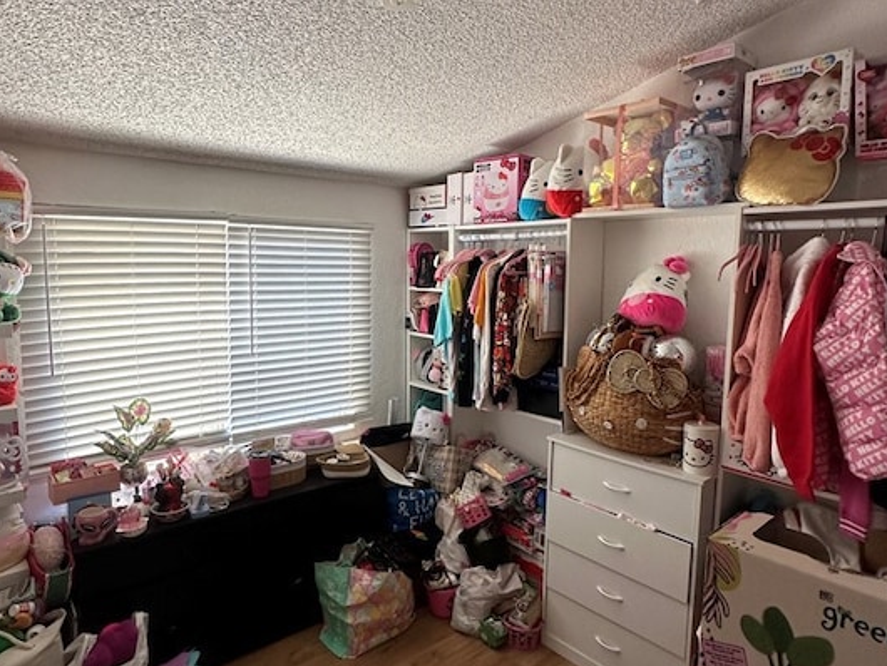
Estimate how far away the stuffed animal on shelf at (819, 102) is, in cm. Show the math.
Edge pixels: (819, 76), (819, 129)
Actual size ≈ 15.8 cm
Apparent size = 129 - 76 = 53 px
Focal length ≈ 550 px
Distance from the camera = focal length * actual size / apparent size = 550 * 15.8 / 53 = 164.0 cm
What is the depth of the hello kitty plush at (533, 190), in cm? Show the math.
Edge pixels: (537, 158), (532, 222)
Actual size ≈ 27.9 cm
Apparent size = sqrt((537 - 532)^2 + (222 - 158)^2) = 64 px
Distance from the camera = focal length * actual size / apparent size = 550 * 27.9 / 64 = 239.8 cm
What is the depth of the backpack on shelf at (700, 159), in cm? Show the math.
Edge pixels: (696, 119), (696, 208)
Actual size ≈ 29.9 cm
Apparent size = 208 - 119 = 89 px
Distance from the camera = focal length * actual size / apparent size = 550 * 29.9 / 89 = 184.8 cm
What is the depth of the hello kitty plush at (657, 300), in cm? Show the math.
Edge pixels: (667, 257), (667, 336)
Actual size ≈ 29.8 cm
Apparent size = 336 - 257 = 79 px
Distance from the camera = focal length * actual size / apparent size = 550 * 29.8 / 79 = 207.5 cm
